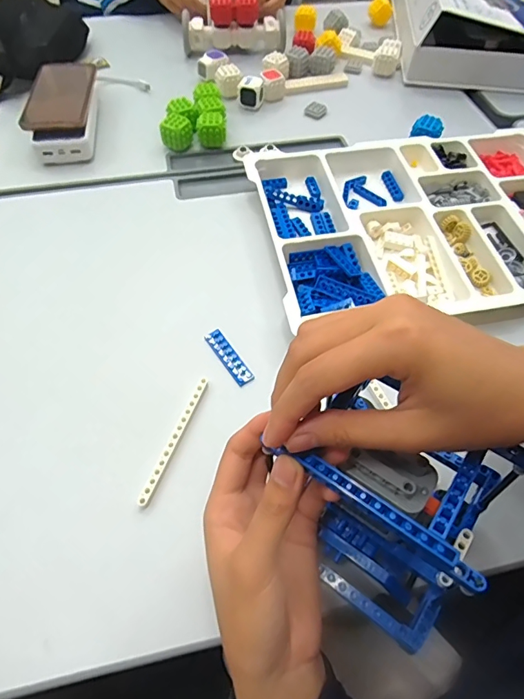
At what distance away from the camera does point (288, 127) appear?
61.4 cm

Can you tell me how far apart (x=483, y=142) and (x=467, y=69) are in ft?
0.584

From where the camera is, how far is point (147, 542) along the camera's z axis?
34.8 centimetres

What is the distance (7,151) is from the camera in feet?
1.781

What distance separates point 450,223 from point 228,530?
41.2 cm

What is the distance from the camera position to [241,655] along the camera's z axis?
228 mm

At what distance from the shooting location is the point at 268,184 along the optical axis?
53.2cm

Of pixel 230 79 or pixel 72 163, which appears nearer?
pixel 72 163

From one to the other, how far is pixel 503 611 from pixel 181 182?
561mm

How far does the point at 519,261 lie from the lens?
465 millimetres

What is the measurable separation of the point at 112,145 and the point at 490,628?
0.679 metres

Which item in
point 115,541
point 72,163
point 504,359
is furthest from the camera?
point 72,163

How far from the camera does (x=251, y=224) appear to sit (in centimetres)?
50.7

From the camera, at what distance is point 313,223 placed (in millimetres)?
504

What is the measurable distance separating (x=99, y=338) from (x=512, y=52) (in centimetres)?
69.4

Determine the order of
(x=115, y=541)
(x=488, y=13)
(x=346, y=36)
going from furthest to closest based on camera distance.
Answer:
1. (x=346, y=36)
2. (x=488, y=13)
3. (x=115, y=541)

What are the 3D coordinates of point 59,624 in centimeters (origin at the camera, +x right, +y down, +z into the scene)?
(-14.1, 19.1, 30.7)

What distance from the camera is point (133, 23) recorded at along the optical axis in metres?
0.762

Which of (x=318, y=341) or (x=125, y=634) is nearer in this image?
(x=318, y=341)

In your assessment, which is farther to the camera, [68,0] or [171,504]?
[68,0]

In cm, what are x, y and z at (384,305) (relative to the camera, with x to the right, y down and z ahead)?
(5.6, -2.0, 20.0)

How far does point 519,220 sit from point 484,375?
0.382m

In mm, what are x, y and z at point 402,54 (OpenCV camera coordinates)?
(226, -475, 710)
